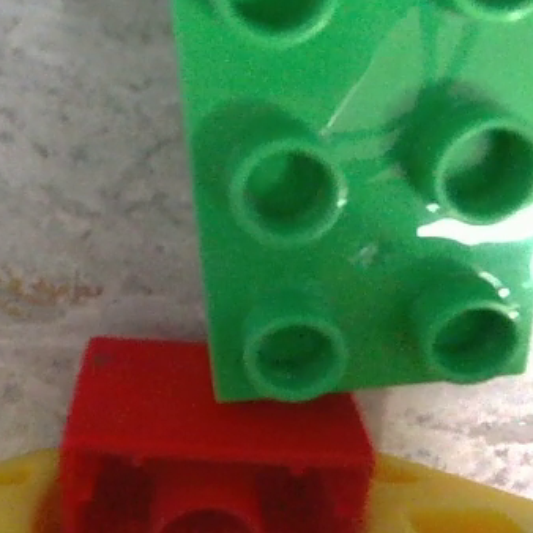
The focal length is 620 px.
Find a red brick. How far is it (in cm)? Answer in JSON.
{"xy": [212, 483], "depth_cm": 6.5}
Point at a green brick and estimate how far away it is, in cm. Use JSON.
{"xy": [369, 136], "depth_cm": 5.2}
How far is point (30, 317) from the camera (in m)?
0.08
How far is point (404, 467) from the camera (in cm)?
8.0
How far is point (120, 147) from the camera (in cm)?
7.2
